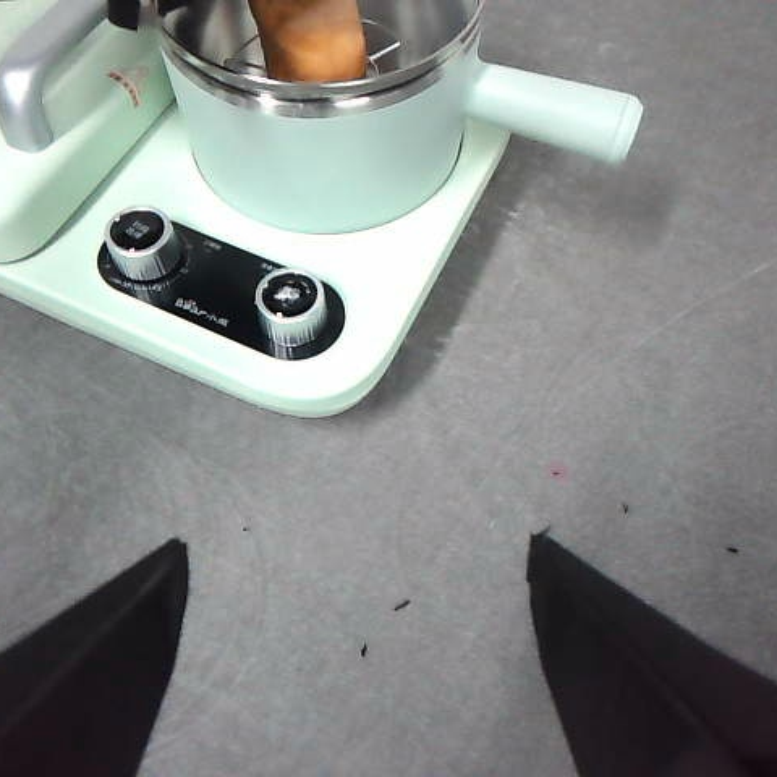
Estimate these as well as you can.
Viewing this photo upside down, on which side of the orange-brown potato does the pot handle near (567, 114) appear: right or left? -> left
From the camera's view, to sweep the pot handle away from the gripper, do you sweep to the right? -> yes
